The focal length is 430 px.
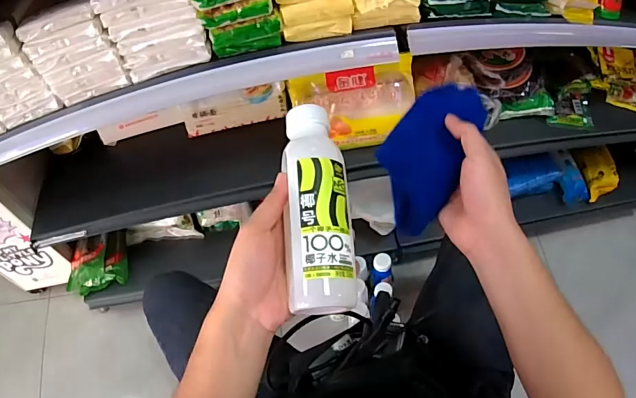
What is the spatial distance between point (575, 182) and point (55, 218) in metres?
1.44

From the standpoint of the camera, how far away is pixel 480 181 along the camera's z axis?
34.8cm

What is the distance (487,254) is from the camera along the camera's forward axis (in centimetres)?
34.8

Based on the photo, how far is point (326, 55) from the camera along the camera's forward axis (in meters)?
0.66

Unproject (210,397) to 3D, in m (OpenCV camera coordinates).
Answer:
(-0.088, 0.165, 0.320)

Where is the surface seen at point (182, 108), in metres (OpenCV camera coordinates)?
(-0.300, -0.209, 0.917)

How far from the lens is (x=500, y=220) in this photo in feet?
1.12

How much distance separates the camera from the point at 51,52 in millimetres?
555

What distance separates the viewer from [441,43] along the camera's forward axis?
65.4cm

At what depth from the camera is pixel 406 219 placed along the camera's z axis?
433 mm

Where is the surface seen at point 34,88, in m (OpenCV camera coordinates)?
(-0.476, -0.206, 0.600)

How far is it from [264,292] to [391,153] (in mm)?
200

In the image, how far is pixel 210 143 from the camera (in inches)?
39.65

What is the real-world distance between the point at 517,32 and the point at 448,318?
49.5 cm

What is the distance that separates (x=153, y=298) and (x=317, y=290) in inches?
17.52

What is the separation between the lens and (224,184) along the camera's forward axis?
1.05m
